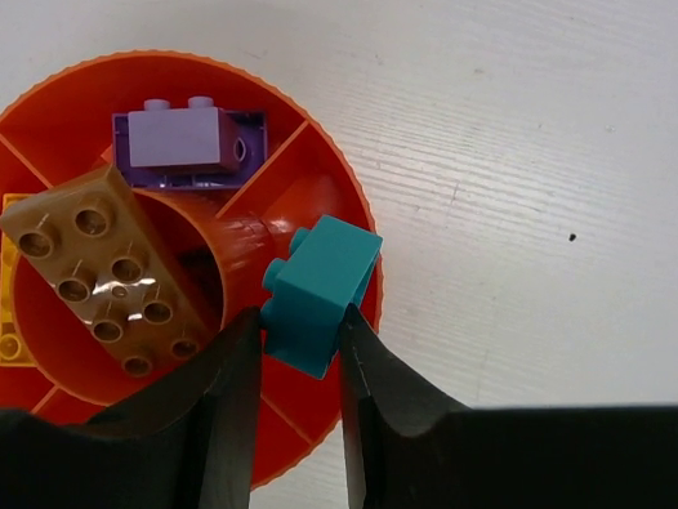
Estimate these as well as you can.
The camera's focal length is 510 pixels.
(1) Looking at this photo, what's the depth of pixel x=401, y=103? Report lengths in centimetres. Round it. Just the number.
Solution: 25
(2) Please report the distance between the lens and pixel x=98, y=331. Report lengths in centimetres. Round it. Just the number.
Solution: 14
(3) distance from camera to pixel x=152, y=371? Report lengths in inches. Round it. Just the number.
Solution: 6
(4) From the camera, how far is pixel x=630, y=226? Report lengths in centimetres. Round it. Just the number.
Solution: 25
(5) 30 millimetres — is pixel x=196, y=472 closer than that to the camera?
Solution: Nope.
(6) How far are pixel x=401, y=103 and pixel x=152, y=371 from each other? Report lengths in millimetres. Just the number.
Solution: 169
